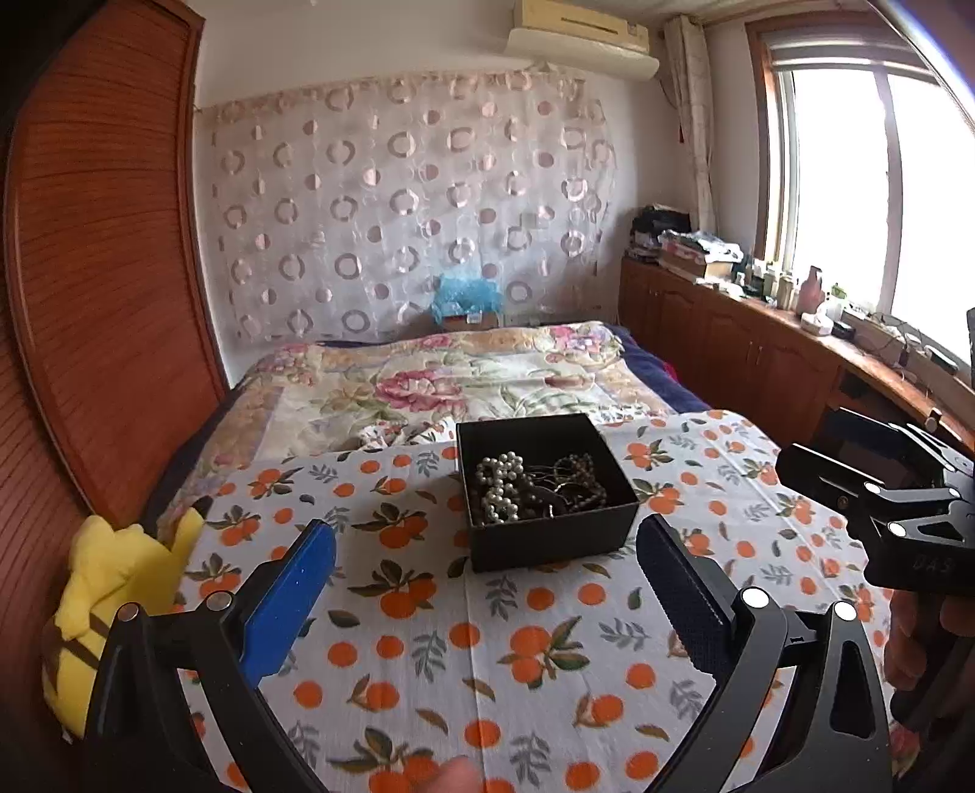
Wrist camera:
<question>How wide is the black box located at 543,438, so I know how far to open the claw?</question>
<answer>5.5 in</answer>
<question>Who's closer to the camera, the black box located at 543,438 or the floral quilt located at 309,398?</question>
<answer>the black box</answer>
<question>From this vantage point, how far off is the orange-print cloth?</question>
<answer>7.7 in</answer>
